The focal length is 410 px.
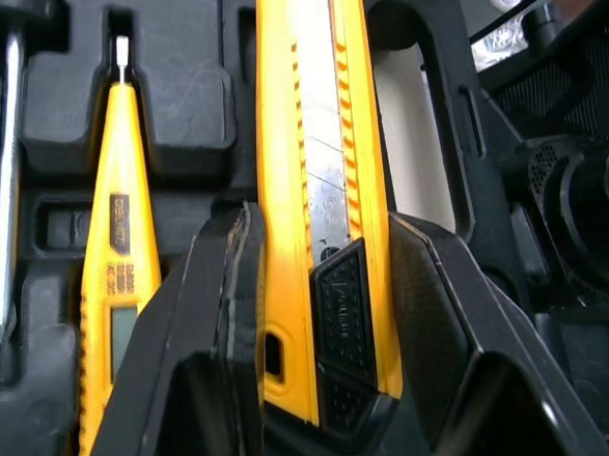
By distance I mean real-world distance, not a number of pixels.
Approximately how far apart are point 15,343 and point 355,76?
9.7cm

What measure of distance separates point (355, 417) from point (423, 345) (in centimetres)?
2.4

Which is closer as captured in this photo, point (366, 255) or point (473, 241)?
point (366, 255)

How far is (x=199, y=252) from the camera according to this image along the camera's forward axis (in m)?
0.071

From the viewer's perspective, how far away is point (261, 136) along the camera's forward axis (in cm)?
9.7

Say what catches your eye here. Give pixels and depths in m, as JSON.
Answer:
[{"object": "utility knife", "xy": [309, 111], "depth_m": 0.097}]

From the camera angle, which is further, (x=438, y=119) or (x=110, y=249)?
(x=438, y=119)

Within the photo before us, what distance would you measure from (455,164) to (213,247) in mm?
92

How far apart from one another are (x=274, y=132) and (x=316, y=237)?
27 mm

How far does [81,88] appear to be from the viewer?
9.5 cm

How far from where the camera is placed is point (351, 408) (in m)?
0.084

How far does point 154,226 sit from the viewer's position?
0.098 meters

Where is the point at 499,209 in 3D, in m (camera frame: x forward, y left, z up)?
(0.133, -0.063, 0.006)

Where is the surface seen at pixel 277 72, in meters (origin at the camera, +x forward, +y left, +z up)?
(0.098, 0.007, 0.037)

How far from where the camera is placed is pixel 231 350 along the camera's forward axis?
59 mm

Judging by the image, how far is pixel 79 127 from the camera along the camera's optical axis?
9.2 centimetres

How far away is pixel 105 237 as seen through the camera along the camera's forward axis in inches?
3.55
